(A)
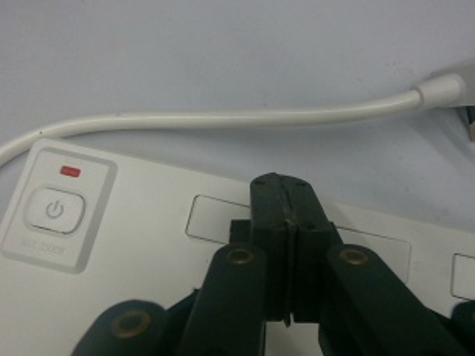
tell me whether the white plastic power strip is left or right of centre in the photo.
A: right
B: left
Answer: B
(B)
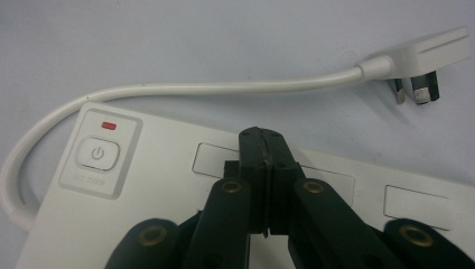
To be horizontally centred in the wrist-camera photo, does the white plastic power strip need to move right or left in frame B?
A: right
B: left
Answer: A
